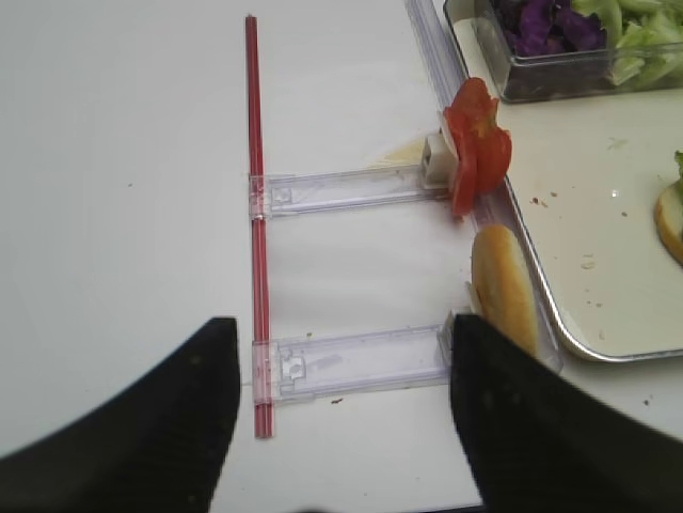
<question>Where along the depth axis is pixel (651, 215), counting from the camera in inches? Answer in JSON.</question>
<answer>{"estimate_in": 15.1}</answer>
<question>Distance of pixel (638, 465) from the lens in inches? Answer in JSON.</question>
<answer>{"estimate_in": 2.4}</answer>
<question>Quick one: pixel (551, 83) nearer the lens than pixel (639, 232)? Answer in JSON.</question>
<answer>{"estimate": false}</answer>
